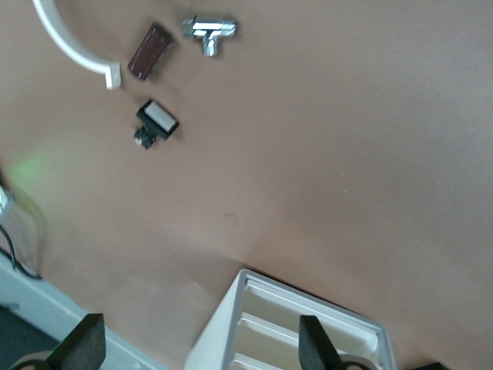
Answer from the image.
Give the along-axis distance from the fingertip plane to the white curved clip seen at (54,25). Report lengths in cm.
25.1 cm
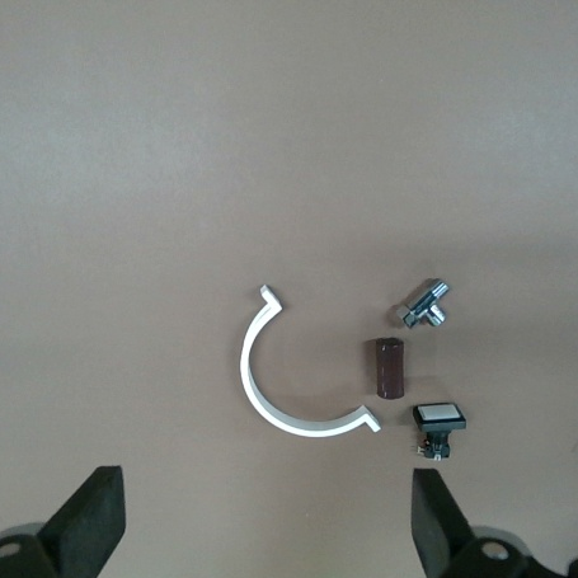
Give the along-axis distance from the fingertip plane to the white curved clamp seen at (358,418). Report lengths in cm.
36.5 cm
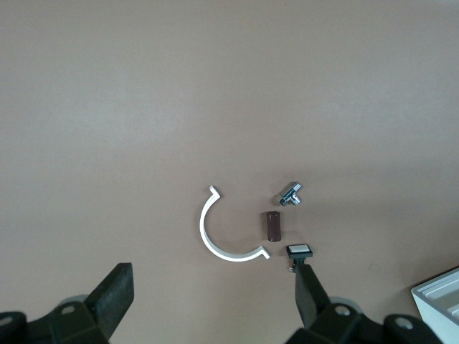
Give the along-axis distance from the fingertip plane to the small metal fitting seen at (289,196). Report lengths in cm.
42.7 cm
